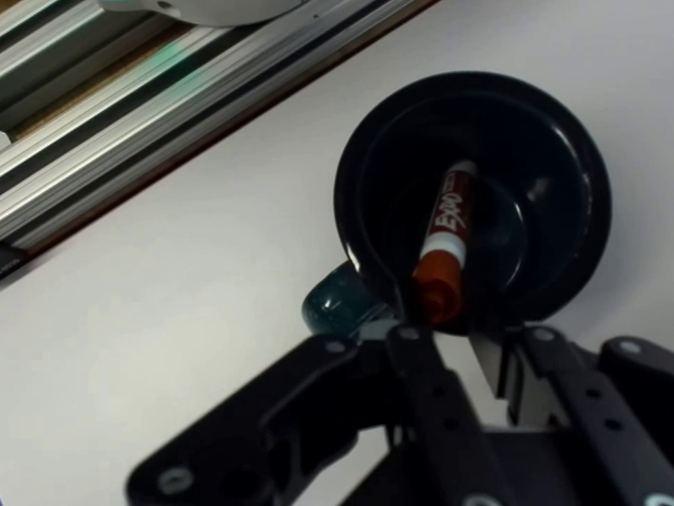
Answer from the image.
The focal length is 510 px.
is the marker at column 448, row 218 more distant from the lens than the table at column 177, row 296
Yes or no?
no
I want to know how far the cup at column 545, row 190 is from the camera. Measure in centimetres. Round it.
It's roughly 22cm from the lens.
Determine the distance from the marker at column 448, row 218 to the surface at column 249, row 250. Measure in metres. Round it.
About 0.13m.
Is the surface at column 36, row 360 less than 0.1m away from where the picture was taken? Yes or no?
no
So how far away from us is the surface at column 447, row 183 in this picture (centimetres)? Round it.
The camera is 24cm from the surface at column 447, row 183.
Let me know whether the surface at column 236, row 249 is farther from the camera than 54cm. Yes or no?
no
